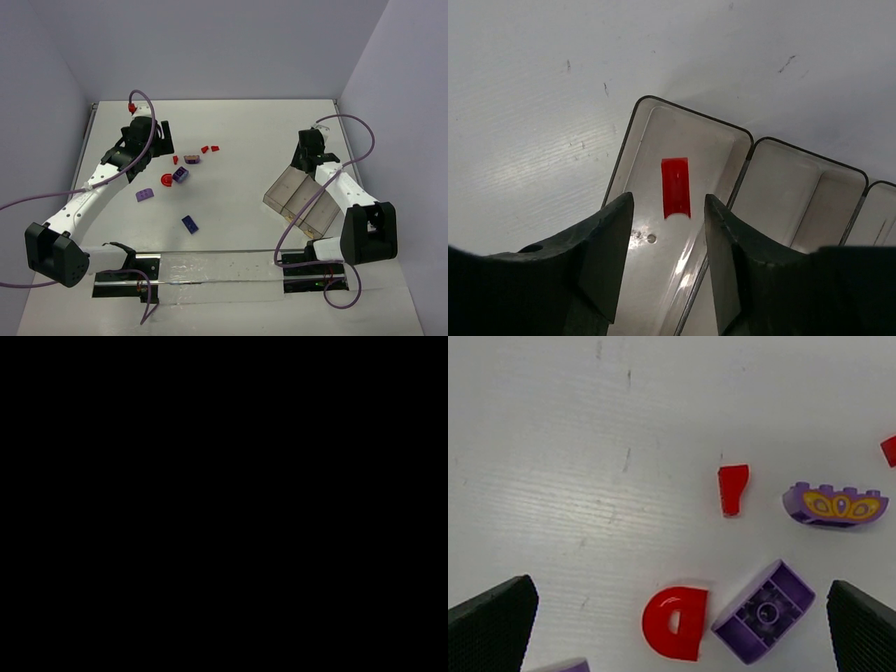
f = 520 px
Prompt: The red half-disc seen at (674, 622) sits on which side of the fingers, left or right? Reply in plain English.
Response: Looks like left.

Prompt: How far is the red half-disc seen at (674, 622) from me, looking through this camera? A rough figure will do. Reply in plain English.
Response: Close to 34 centimetres.

